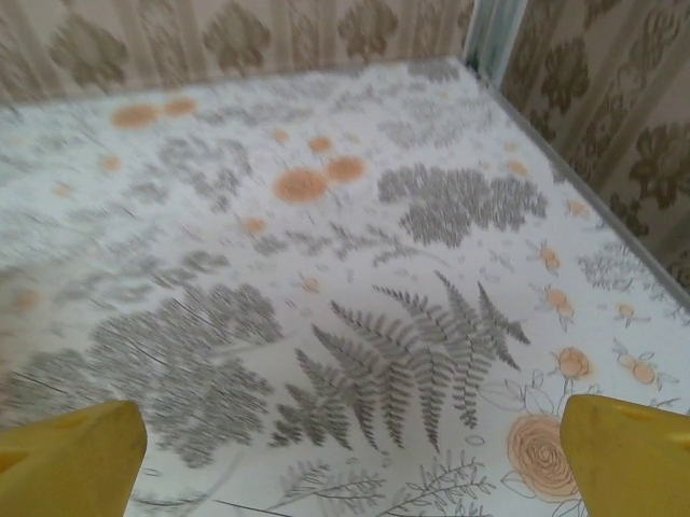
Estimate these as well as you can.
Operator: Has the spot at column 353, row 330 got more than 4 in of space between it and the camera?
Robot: Yes
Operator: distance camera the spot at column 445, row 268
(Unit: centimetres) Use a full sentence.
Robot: Relative to the camera, the spot at column 445, row 268 sits at a depth of 28.1 cm.
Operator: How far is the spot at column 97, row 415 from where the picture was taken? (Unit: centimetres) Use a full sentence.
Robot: In camera coordinates, the spot at column 97, row 415 has a depth of 8.2 cm.
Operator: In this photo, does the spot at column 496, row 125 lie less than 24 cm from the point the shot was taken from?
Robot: No
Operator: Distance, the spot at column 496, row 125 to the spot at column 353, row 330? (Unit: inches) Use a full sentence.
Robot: A straight line from the spot at column 496, row 125 to the spot at column 353, row 330 would be 10.1 in long.
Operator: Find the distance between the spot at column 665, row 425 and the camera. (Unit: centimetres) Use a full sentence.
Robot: The camera sees the spot at column 665, row 425 at a depth of 7.3 cm.
